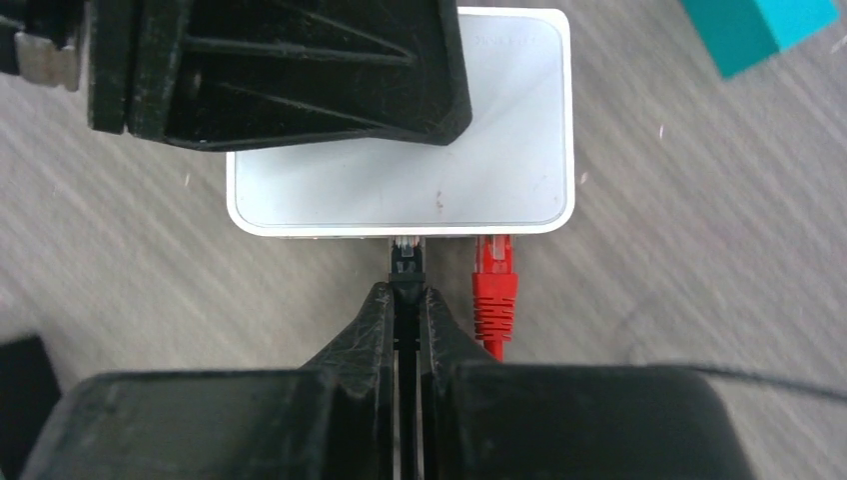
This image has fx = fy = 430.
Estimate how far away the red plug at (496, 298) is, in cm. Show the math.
True size ≈ 1.3 cm
Opposite edges: (474, 298), (515, 298)
Size in the image = 515 − 474 = 41 px
Distance from the camera = focal length × true size / size in the image = 430 × 1.3 / 41 = 13.6 cm
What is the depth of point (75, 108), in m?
0.14
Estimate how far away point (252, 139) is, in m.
0.09
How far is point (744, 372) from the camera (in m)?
0.16
